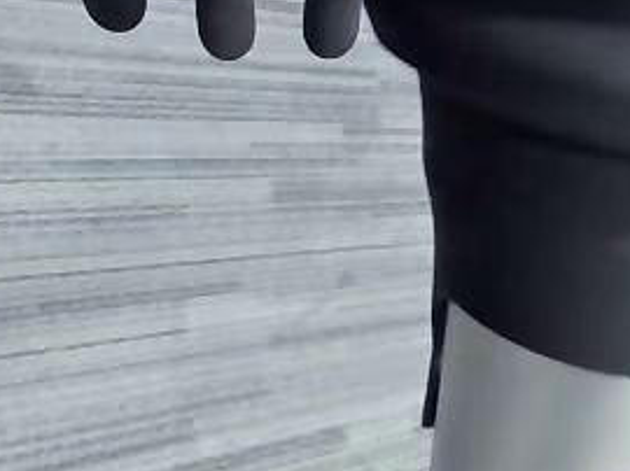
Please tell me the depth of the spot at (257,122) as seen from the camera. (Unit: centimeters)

69.4 cm

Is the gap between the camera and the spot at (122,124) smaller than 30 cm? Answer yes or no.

no

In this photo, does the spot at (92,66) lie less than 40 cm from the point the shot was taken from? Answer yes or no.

no

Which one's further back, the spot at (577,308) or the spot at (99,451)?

the spot at (99,451)

